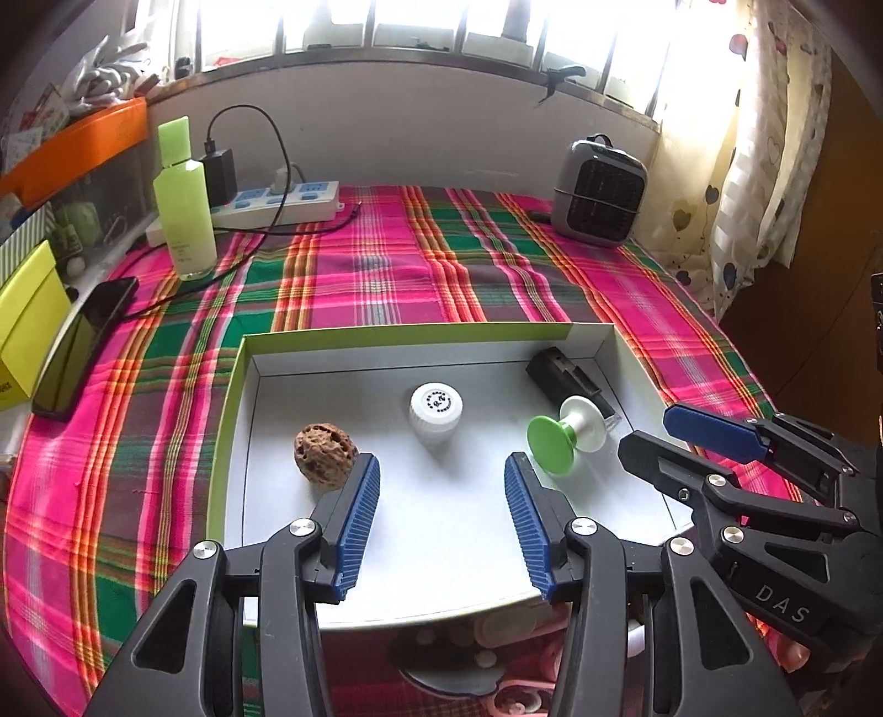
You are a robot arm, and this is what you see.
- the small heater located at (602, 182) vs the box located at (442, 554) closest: box
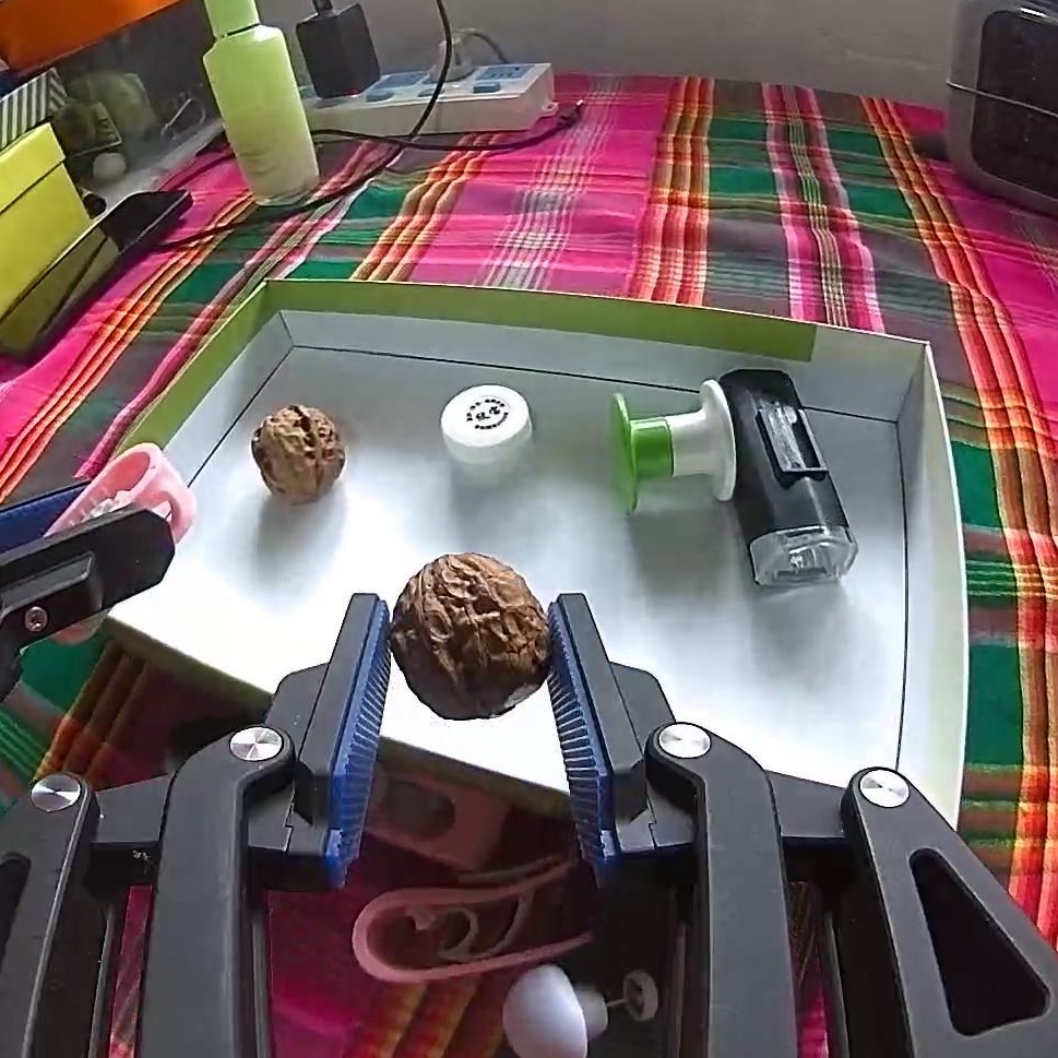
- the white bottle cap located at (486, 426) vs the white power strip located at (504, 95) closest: white bottle cap
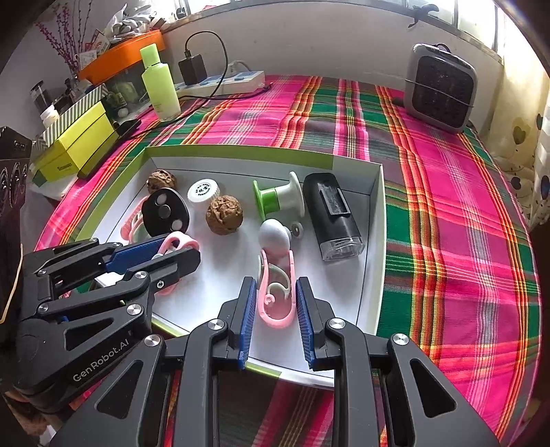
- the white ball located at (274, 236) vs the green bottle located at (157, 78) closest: white ball
